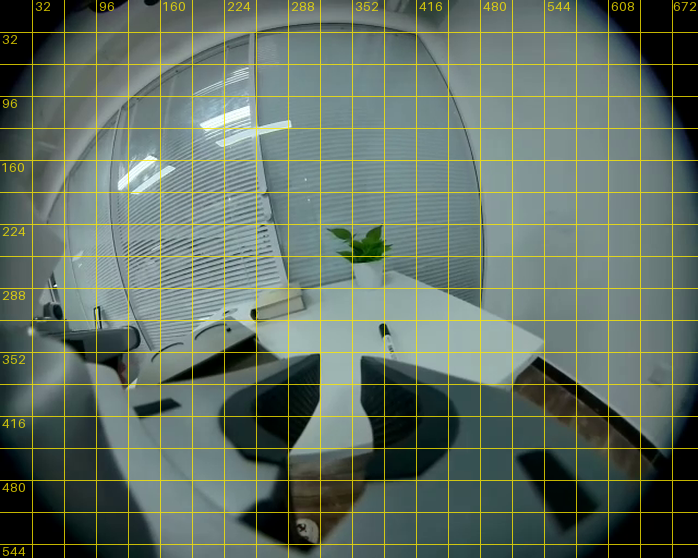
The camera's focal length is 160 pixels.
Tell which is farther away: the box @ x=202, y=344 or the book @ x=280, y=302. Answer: book
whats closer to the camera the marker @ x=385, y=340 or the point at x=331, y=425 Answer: point at x=331, y=425
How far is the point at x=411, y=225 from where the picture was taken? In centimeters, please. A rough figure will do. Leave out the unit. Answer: 69
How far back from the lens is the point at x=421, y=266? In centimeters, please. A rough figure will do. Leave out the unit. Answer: 74
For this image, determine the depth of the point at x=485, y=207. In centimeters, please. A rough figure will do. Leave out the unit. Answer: 70
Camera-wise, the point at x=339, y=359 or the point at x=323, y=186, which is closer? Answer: point at x=339, y=359
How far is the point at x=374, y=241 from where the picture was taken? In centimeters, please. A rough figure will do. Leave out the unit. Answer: 51
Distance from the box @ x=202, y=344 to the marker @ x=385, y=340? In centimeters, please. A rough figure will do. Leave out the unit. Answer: 34
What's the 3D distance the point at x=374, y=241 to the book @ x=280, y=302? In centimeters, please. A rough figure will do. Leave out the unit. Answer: 34
